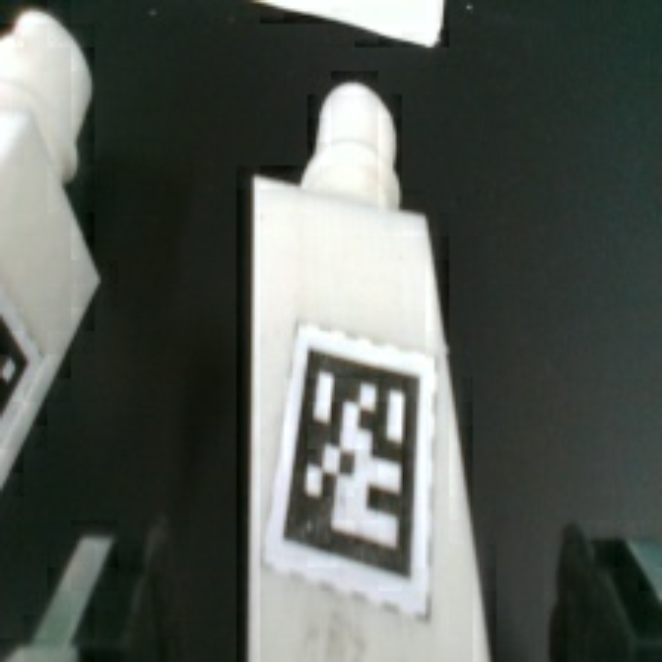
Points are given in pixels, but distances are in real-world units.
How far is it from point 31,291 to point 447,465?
96 millimetres

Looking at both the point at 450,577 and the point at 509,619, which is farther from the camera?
the point at 509,619

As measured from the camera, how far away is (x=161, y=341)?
0.12 metres

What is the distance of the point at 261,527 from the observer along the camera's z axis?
0.241ft

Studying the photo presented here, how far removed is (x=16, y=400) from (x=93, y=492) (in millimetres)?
22

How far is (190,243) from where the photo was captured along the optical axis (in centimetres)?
13.5

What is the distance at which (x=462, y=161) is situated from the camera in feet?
0.47

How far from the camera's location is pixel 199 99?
15.4 cm

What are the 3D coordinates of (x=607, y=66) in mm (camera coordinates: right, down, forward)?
(91, -49, 157)

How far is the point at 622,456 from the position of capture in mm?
113

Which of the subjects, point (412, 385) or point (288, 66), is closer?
point (412, 385)

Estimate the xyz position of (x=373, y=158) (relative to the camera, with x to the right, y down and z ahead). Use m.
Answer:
(0.009, -0.021, 0.105)

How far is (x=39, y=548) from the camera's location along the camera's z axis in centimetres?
10.7

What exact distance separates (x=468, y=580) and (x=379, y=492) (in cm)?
1.5

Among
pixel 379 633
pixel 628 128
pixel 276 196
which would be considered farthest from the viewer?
pixel 628 128

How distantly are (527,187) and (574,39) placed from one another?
0.05 m

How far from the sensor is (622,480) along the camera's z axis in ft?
0.36

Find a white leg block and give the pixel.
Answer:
[350,415]
